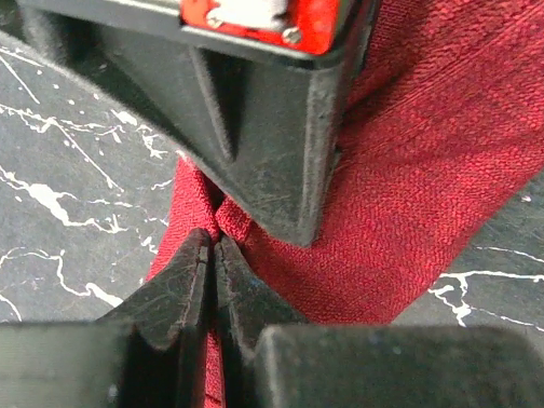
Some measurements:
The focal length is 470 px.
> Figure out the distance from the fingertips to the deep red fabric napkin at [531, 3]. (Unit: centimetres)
10 centimetres
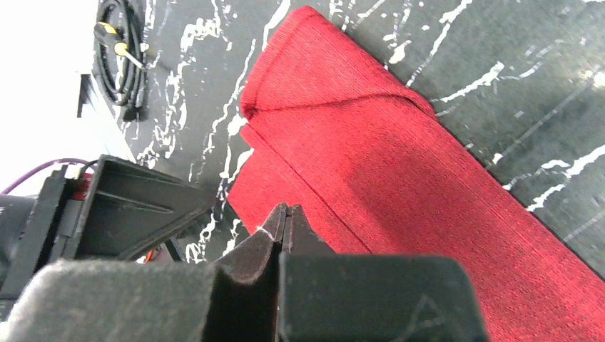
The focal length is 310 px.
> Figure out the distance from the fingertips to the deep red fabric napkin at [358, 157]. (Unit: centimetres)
5 centimetres
